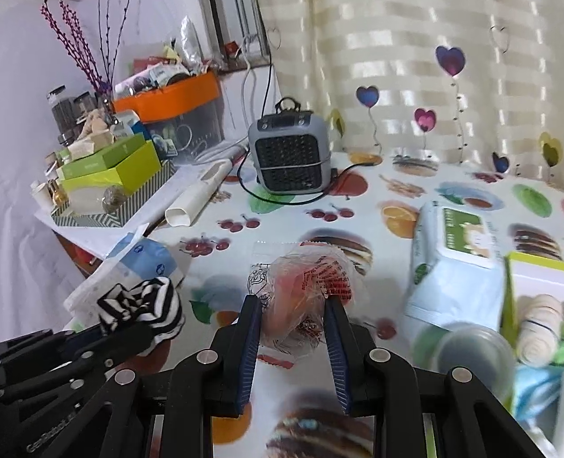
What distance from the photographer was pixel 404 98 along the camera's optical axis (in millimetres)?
459

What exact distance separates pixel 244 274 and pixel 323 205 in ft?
0.545

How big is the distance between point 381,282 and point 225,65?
0.643 metres

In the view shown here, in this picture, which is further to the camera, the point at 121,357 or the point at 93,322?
the point at 93,322

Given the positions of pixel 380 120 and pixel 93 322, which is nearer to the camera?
pixel 93 322

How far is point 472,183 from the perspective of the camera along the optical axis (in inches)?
16.14

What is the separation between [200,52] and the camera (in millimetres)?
613

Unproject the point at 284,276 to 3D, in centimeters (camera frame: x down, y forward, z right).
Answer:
(2.2, 12.6, 0.1)

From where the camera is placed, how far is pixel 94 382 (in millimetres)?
94

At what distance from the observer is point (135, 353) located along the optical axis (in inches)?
5.37

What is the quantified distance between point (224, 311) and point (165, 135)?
545mm

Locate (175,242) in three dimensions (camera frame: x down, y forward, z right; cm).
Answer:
(2.1, 40.5, -16.4)

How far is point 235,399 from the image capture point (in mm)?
63

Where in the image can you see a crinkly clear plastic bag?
(307, 293)

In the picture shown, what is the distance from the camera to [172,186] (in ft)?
1.930

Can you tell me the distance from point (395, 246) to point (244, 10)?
2.421 feet

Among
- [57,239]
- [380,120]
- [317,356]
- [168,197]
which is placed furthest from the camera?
[57,239]

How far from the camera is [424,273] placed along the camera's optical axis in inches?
9.09
